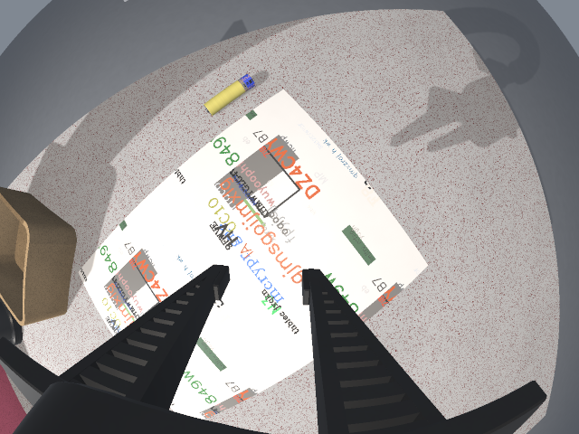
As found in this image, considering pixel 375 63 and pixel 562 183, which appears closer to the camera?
pixel 375 63

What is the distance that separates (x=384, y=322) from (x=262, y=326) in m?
0.11

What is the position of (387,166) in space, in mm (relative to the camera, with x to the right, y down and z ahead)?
(87, -44, 202)

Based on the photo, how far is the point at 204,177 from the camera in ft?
0.67

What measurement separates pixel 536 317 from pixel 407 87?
0.33 meters

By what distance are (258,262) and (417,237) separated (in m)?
0.14

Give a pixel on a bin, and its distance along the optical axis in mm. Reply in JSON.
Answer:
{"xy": [40, 261], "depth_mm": 152}

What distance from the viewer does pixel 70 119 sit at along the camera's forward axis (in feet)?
3.38

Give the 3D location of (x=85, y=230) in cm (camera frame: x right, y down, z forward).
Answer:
(-22.4, 1.4, 20.5)

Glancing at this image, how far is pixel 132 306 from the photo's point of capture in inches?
7.73

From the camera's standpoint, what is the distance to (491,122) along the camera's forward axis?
8.04 inches

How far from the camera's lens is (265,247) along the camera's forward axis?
19.8cm

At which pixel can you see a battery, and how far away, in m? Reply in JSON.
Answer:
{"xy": [229, 94], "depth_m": 0.199}

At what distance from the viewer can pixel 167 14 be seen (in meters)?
1.08

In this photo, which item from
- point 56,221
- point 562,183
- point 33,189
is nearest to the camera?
point 56,221

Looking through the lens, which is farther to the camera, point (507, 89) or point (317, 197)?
point (507, 89)

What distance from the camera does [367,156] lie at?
203 mm

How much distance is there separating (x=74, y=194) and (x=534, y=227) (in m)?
0.55

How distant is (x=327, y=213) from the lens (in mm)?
200
